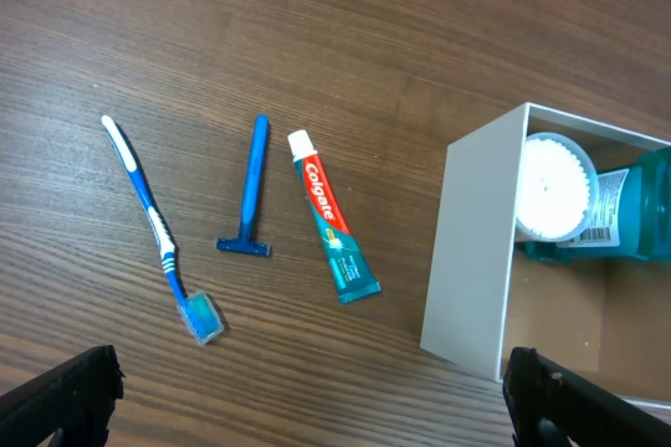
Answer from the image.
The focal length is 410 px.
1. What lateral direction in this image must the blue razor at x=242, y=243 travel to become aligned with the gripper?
right
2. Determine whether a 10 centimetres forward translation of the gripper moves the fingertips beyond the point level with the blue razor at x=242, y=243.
no
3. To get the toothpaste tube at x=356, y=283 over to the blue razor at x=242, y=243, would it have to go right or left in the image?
left
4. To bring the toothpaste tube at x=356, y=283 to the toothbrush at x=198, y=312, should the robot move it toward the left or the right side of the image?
left
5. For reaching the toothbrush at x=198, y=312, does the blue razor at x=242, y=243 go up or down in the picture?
down
